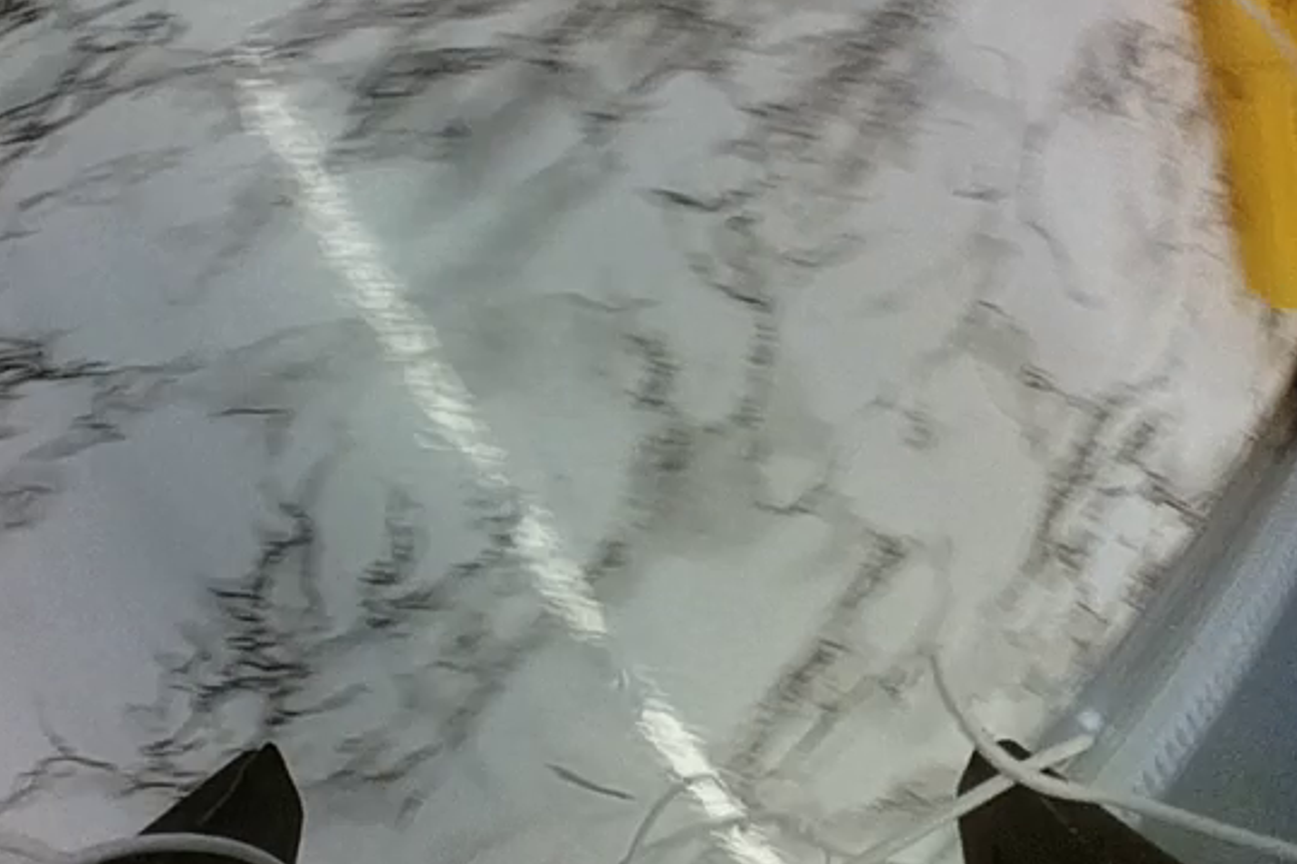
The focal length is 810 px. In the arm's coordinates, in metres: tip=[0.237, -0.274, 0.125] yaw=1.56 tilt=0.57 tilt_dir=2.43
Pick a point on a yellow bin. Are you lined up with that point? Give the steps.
Yellow bin: pixel (1283, 160)
Where the gripper would land: (457, 592)
Gap right in the image: about 0.377 m
Gap up in the image: about 0.153 m
Image right, in the arm's axes = (cos(yaw), sin(yaw)) = (cos(1.56), sin(1.56)) = (0.011, 1.000)
Image up, in the arm's axes = (-sin(yaw), cos(yaw)) = (-1.000, 0.011)
Move = gap right * image right + gap up * image up = 0.377 * (0.011, 1.000) + 0.153 * (-1.000, 0.011) = (-0.149, 0.379) m
New position = tip + move = (0.237, -0.274) + (-0.149, 0.379) = (0.088, 0.105) m
Distance to move = sqrt((-0.149)^2 + 0.379^2) = 0.407 m
Lined up (within 0.02 m)? 0.407 >= 0.02, so no
